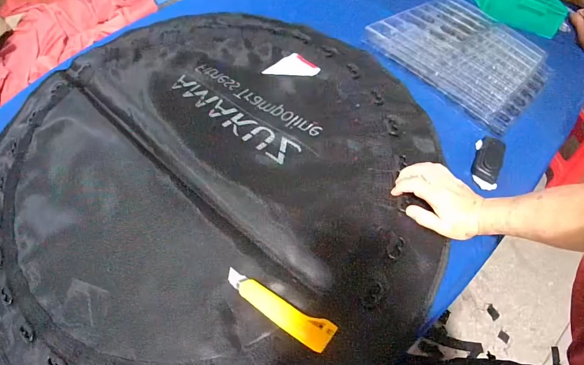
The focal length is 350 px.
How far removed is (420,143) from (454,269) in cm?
22.9

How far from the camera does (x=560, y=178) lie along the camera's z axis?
4.386ft

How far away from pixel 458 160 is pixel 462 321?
31.99 inches

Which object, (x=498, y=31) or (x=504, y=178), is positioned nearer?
(x=504, y=178)

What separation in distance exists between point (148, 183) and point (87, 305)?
20.6cm

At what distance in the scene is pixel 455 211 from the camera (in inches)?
18.71

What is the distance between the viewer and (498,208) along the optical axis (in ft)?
1.377

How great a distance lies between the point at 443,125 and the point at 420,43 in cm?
23.5

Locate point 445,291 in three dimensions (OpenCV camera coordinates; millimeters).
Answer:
(215, 153, 444)

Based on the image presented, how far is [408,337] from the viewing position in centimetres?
41.9

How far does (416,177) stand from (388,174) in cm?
5.0

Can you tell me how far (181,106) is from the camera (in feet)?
2.021

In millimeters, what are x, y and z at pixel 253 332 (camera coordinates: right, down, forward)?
(-51, 185, 409)

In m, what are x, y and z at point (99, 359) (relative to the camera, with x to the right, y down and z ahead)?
(-0.264, 0.223, 0.372)

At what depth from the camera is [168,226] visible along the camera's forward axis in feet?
1.561

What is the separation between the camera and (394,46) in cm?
69.5

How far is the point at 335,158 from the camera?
55.6 centimetres

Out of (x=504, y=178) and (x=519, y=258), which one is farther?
(x=519, y=258)

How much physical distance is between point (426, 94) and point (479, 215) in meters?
0.278

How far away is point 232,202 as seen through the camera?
50.1 cm

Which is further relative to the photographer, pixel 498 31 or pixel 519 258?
pixel 519 258

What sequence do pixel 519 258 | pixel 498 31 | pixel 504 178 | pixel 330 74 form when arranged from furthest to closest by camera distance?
pixel 519 258, pixel 498 31, pixel 330 74, pixel 504 178

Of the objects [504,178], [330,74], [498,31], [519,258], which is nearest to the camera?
[504,178]
